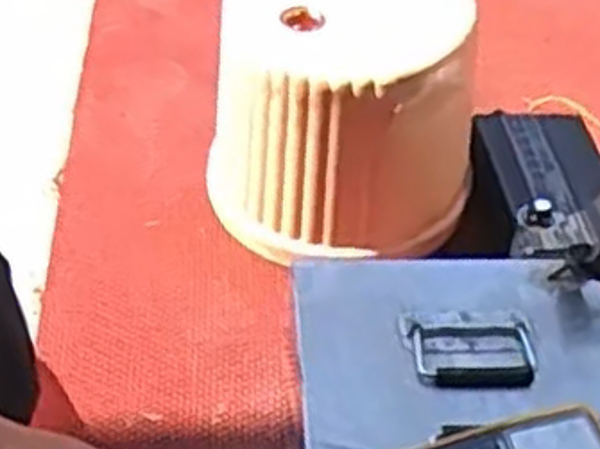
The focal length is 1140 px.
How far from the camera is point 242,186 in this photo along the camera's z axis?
116.3 cm

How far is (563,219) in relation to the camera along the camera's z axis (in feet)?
3.84

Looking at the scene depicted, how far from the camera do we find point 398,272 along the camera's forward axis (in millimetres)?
979

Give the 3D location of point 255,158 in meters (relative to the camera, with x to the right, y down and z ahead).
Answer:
(-0.045, -0.066, 1.136)

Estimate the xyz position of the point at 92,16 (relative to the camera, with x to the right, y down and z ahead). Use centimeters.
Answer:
(-27.5, -27.5, 149.6)

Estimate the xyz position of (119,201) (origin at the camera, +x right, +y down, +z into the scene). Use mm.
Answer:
(-203, -26, 1270)

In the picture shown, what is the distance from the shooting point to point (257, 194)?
1158mm

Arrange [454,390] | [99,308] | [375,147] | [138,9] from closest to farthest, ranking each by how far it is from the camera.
[454,390], [375,147], [99,308], [138,9]

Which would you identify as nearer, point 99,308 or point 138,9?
point 99,308

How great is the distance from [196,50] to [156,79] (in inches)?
2.66

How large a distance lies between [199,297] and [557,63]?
0.61 m

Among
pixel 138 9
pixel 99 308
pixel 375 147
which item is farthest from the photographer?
pixel 138 9

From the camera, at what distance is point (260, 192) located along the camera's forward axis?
115.5cm

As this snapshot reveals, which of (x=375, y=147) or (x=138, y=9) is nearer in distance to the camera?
(x=375, y=147)

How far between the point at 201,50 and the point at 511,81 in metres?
0.40

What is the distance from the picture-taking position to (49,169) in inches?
51.01

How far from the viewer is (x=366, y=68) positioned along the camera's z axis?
1069mm

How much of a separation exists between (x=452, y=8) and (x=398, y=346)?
1.160 feet

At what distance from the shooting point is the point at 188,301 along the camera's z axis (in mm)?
1180

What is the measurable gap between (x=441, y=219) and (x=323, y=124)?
19.1 cm

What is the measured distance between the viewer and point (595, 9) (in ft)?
5.03

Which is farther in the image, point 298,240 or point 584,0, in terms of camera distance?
point 584,0

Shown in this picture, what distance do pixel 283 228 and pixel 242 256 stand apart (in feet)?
0.23
